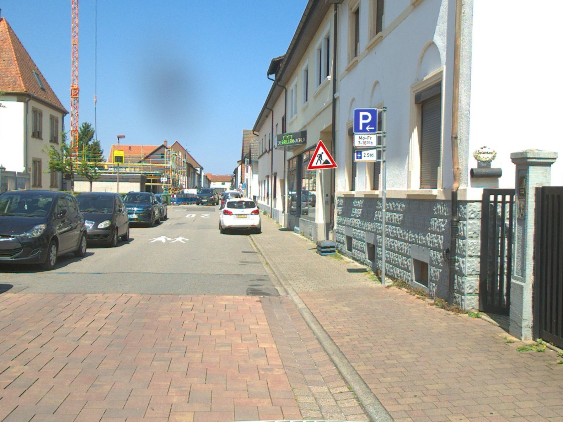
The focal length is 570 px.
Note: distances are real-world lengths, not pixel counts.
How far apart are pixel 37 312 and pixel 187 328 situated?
2225mm

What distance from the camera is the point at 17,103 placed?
39.0 m

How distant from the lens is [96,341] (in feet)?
20.4

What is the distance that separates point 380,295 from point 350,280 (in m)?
1.59

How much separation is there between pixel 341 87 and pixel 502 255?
30.5 ft

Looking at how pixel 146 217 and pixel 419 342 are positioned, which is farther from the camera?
pixel 146 217

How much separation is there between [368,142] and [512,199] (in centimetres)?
359

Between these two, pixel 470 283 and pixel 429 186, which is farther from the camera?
pixel 429 186

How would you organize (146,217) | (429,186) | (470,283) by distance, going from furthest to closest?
(146,217), (429,186), (470,283)

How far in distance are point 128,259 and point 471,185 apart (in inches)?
368

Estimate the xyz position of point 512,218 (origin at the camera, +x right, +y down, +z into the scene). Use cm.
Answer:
(288, 9, 720)

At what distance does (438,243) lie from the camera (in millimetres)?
8449

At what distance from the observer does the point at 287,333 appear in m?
7.16

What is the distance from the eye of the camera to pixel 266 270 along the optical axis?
12762 millimetres

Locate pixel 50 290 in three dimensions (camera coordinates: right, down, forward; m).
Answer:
(-3.85, 1.25, 9.53)

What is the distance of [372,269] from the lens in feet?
39.5

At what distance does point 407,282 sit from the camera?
9.85m

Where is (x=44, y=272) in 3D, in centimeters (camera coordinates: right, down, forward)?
(-484, 120, 1171)

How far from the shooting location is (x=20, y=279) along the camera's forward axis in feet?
35.5

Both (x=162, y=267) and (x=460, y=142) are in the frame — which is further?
(x=162, y=267)

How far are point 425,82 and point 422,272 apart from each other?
9.70 ft

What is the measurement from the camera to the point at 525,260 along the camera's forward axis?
20.3ft

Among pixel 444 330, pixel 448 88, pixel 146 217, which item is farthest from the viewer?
pixel 146 217
